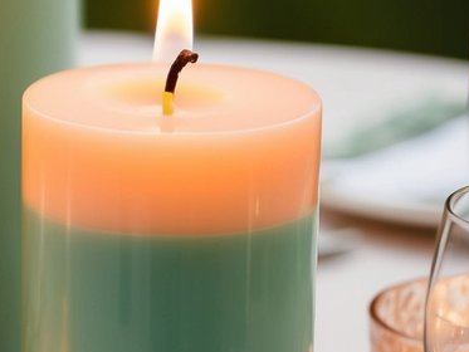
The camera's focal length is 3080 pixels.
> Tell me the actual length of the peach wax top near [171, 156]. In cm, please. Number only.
7.3
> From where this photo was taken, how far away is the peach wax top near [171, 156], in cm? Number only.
75.2
